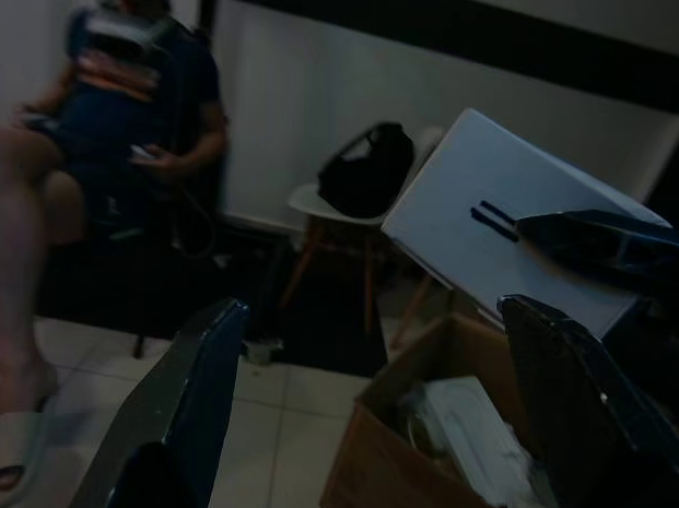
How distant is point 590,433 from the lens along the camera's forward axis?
2.80 inches

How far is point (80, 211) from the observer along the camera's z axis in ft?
3.183

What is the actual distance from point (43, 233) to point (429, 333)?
0.762 metres

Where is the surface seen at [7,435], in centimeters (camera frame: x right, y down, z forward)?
(-57.7, 31.5, 77.9)

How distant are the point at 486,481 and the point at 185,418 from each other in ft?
2.242

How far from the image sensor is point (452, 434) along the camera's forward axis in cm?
68.7

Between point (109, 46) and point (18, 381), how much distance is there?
827 mm

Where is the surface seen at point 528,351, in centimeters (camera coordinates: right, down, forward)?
(4.0, 2.1, 9.5)

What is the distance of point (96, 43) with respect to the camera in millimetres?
1134

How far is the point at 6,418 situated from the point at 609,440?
1007 millimetres

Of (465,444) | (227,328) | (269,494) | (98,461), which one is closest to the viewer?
(98,461)

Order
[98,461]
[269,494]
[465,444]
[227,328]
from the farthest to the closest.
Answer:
[269,494]
[465,444]
[227,328]
[98,461]

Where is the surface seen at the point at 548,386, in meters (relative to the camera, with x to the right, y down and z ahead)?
(0.040, 0.025, 0.086)

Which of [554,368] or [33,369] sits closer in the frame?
[554,368]

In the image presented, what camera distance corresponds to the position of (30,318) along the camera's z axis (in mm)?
861

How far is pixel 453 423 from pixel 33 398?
75.4 centimetres

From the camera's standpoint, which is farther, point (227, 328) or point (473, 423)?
point (473, 423)

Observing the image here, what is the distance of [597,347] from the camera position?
0.078 metres

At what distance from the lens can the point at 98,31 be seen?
1123mm

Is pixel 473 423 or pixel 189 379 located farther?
pixel 473 423

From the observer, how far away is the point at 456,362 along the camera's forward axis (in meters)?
0.820

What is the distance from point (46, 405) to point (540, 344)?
998 mm

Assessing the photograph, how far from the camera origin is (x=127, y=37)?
3.697 ft
